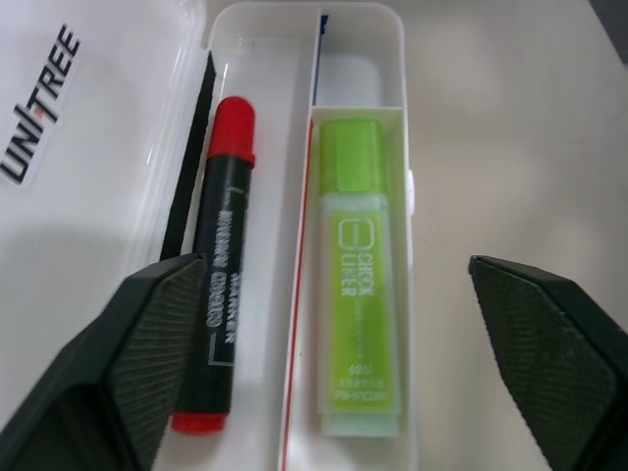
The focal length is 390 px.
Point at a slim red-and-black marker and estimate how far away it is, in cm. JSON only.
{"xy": [203, 406], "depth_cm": 11.0}
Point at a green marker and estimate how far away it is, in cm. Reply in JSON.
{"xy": [358, 392], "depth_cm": 11.2}
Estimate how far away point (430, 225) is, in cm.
14.5
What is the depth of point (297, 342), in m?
0.131
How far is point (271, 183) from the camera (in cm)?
15.3
